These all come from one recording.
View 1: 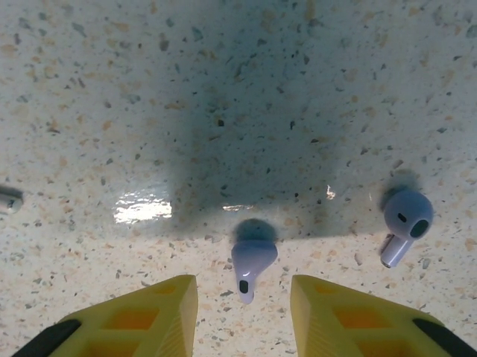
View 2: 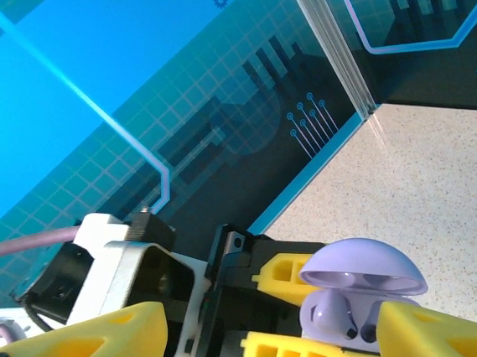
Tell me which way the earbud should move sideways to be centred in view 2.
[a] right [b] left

b

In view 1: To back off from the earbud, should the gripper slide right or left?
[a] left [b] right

a

